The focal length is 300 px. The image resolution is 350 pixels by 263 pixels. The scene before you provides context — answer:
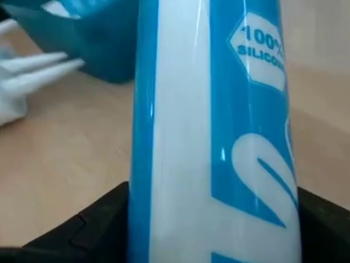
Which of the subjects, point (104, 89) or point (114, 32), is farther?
point (104, 89)

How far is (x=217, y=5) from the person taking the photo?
0.269 ft

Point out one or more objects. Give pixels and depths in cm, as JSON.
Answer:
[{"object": "barrel", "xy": [212, 182], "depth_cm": 6.9}]

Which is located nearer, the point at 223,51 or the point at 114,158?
the point at 223,51

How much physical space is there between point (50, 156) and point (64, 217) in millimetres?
62

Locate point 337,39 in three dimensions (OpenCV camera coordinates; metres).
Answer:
(0.132, -0.075, 0.239)

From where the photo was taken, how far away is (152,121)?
0.078 metres

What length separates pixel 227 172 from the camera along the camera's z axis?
69mm

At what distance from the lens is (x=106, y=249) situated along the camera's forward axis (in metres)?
0.066

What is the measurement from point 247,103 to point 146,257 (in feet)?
0.149

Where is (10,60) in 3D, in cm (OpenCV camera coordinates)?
(-15.4, -6.6, 27.6)

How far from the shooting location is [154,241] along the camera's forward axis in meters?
0.068

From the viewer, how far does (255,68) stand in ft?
0.257

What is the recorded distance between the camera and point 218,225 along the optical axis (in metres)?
0.066

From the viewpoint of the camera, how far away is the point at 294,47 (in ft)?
0.805

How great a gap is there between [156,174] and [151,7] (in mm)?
51

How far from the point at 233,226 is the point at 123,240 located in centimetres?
3.0

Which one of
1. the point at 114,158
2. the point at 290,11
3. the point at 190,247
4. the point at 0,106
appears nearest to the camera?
the point at 190,247
